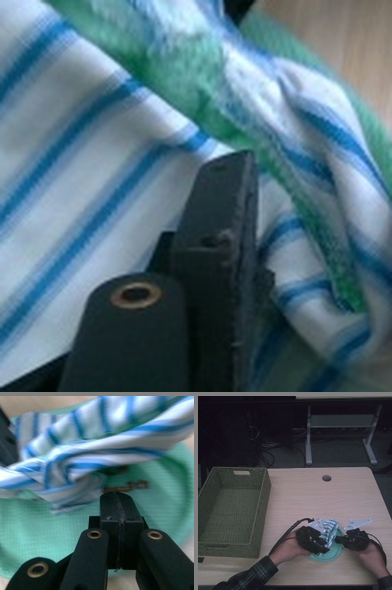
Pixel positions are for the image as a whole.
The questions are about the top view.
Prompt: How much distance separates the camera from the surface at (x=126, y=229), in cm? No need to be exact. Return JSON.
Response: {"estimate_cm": 12}

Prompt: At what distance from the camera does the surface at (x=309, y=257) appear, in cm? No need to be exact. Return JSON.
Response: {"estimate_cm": 11}

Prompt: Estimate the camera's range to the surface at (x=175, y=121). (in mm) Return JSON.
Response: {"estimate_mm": 114}

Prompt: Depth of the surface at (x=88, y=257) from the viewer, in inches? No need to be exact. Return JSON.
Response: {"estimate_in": 5}

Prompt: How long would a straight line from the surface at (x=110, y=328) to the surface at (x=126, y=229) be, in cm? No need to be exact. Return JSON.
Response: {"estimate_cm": 5}

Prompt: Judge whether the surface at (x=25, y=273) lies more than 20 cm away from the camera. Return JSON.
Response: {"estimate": false}

